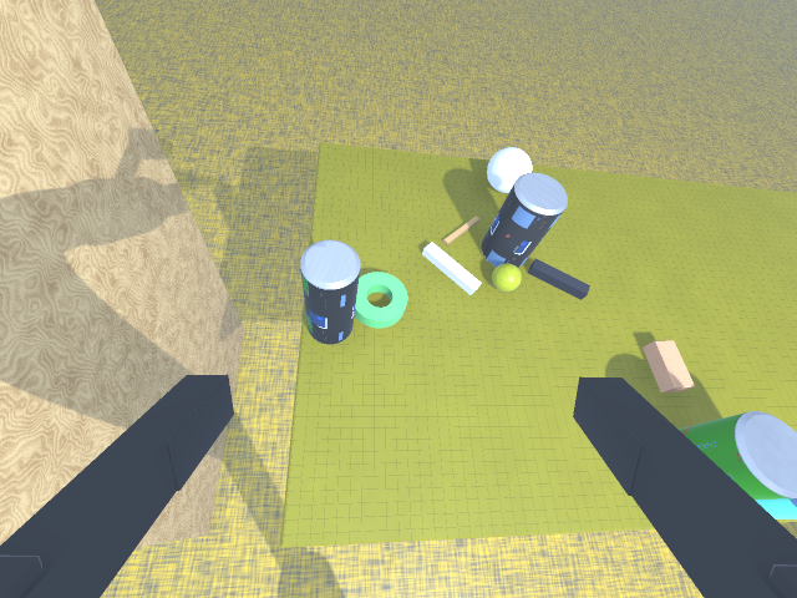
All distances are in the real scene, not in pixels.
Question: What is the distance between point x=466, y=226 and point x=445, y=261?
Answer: approximately 8.1 cm

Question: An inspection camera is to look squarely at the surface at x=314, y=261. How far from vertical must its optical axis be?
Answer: approximately 0 degrees

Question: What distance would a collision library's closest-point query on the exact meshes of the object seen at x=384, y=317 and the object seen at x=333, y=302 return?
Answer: approximately 0.5 cm

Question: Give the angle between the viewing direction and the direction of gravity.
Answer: approximately 30 degrees

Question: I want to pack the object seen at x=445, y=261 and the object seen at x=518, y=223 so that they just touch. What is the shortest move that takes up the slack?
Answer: approximately 4.3 cm

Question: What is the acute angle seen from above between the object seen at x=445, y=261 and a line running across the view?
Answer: approximately 43 degrees

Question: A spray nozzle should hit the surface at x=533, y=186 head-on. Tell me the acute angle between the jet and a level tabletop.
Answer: approximately 90 degrees

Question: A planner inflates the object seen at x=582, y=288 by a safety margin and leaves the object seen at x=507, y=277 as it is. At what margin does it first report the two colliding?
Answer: approximately 3.0 cm

